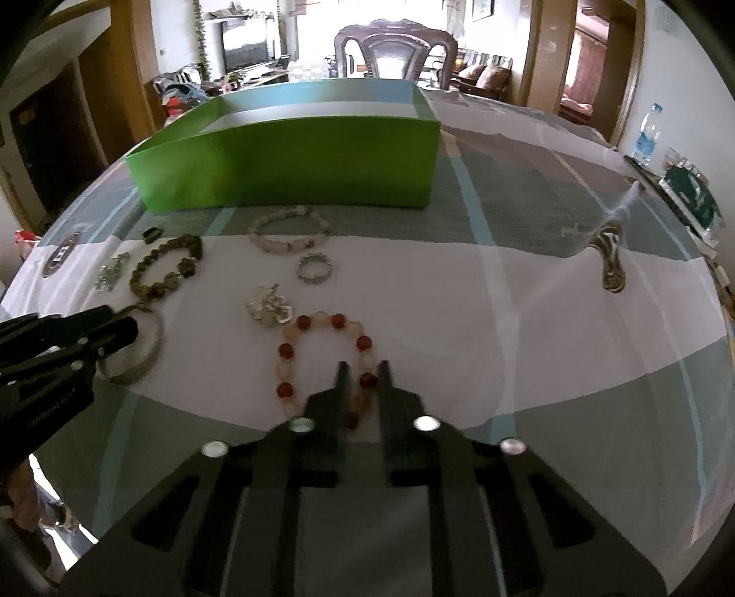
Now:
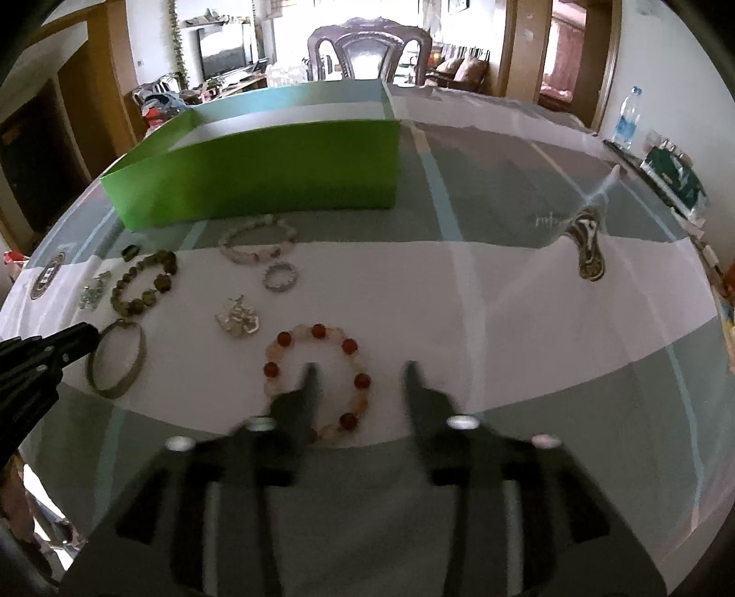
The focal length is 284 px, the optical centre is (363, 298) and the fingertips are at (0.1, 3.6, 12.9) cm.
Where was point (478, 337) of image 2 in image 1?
[509, 339]
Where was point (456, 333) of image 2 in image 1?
[487, 334]
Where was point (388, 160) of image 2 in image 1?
[422, 160]
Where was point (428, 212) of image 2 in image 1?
[460, 214]
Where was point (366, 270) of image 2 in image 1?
[401, 267]
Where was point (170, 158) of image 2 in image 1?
[197, 142]
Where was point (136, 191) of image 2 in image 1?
[161, 174]
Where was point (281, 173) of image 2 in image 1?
[316, 164]
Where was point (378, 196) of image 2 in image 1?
[412, 195]
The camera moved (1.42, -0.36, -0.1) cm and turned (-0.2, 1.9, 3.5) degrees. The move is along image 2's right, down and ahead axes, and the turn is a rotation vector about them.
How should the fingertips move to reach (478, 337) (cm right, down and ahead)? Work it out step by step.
In image 1: (509, 339)
Lens distortion: too large to triangulate
Depth ≈ 14.6 cm
Right of the camera ≈ 6.4 cm
Down from the camera ≈ 2.1 cm
Offset = (right, down, depth) - fingertips = (6.4, 2.1, 14.6) - (0.1, 3.6, 12.9) = (6.3, -1.5, 1.7) cm
Would closing now pinch that exact spot? no
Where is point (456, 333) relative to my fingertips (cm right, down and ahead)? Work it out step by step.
In image 1: (487, 334)
Lens distortion: too large to triangulate
Depth ≈ 14.8 cm
Right of the camera ≈ 5.1 cm
Down from the camera ≈ 1.9 cm
Offset = (right, down, depth) - fingertips = (5.1, 1.9, 14.8) - (0.1, 3.6, 12.9) = (5.0, -1.7, 1.9) cm
Would closing now pinch that exact spot? no
